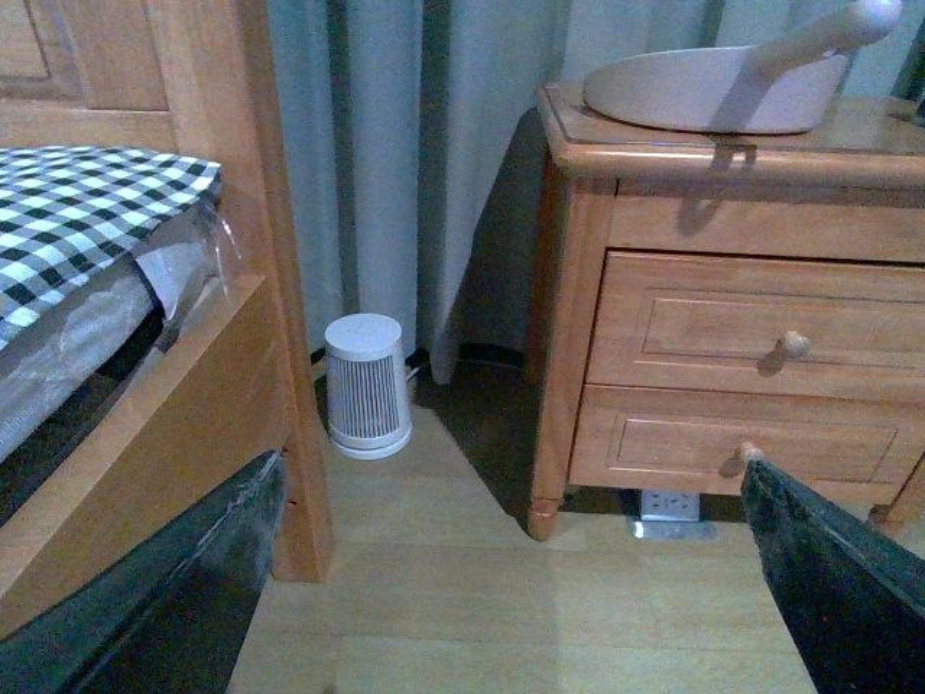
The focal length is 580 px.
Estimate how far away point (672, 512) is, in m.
0.787
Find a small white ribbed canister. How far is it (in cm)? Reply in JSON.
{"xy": [364, 385], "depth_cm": 84.2}
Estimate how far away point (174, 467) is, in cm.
32.4
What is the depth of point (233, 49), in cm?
38.2
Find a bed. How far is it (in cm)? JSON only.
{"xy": [87, 217], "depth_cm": 31.3}
